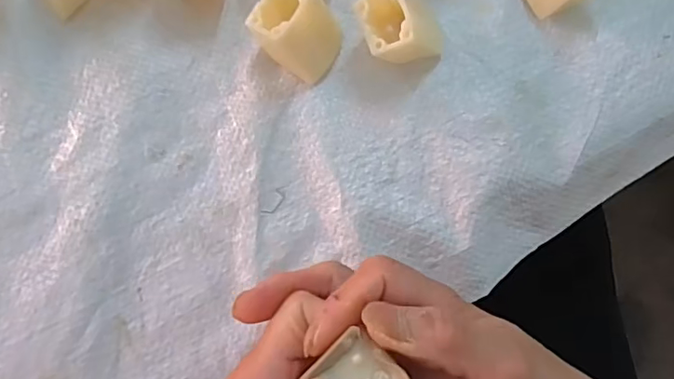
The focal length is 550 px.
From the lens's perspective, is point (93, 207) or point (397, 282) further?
point (93, 207)

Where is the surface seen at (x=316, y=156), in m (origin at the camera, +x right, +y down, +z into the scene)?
(-0.011, -0.017, 0.294)

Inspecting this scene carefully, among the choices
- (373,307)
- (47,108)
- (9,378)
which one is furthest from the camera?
(47,108)

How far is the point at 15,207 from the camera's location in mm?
297

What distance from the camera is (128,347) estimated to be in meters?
0.281

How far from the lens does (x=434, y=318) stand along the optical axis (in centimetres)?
18.6

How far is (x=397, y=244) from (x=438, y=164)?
49mm

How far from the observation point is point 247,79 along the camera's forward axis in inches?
11.96

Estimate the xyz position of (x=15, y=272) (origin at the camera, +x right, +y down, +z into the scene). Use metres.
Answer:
(-0.166, 0.043, 0.290)

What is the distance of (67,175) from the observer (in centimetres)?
29.7

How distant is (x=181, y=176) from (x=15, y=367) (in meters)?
0.123

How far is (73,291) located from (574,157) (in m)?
0.272

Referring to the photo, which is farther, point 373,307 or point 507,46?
point 507,46

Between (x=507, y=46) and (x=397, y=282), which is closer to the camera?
(x=397, y=282)

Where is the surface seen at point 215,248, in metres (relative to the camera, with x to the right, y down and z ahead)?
(-0.063, 0.031, 0.290)

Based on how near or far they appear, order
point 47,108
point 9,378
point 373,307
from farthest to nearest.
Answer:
point 47,108, point 9,378, point 373,307

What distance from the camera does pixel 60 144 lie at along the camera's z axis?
30.2 centimetres

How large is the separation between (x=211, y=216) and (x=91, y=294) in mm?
71

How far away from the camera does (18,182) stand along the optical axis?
29.9 centimetres

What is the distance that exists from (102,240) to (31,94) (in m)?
0.095

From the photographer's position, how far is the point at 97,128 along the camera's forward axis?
300 millimetres

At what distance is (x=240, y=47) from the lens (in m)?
0.310

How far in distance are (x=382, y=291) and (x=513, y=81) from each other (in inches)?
6.16
